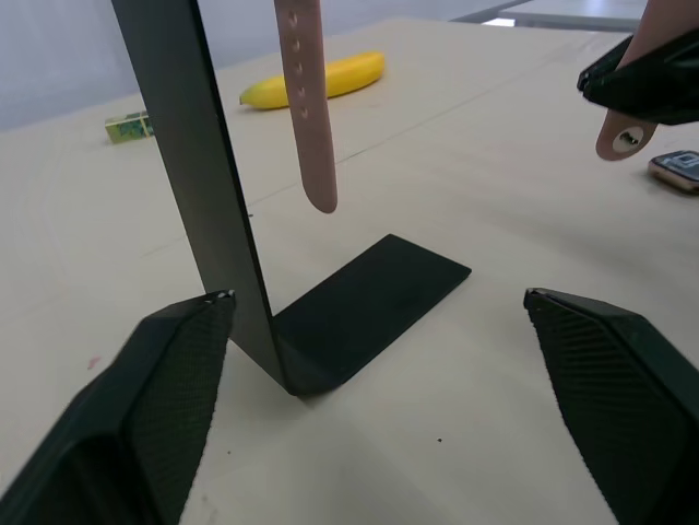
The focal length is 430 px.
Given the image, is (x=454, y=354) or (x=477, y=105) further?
(x=477, y=105)

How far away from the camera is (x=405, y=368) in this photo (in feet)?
0.585

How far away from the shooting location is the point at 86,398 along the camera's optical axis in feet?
0.193

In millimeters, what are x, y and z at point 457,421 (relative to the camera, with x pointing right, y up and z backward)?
(39, -57, -156)

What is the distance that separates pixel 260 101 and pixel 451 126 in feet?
0.677

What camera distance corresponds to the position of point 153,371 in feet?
0.203

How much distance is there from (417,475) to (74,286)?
0.217m

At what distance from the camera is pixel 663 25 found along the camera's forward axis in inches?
5.09

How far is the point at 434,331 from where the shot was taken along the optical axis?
0.192 meters

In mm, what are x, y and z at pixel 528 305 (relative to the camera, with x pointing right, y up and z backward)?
(42, -10, -102)

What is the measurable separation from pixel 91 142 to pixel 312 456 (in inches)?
17.25

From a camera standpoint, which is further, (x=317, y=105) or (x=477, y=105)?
(x=477, y=105)

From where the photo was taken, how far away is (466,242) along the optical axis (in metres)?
0.243

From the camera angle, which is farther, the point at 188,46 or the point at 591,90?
the point at 591,90

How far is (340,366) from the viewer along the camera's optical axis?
17.6 cm

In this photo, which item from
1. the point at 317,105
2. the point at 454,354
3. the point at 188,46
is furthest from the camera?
the point at 454,354

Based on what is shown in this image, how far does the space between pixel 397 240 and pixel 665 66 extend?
0.143 meters

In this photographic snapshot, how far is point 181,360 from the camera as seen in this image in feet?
0.231

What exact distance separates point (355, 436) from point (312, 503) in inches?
1.05

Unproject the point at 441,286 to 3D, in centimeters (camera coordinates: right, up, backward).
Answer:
(4.6, -1.1, -21.2)

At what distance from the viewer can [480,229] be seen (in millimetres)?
251

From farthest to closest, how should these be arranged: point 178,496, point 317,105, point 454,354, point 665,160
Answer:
point 665,160 > point 454,354 > point 317,105 > point 178,496

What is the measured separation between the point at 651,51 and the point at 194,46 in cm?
13.6
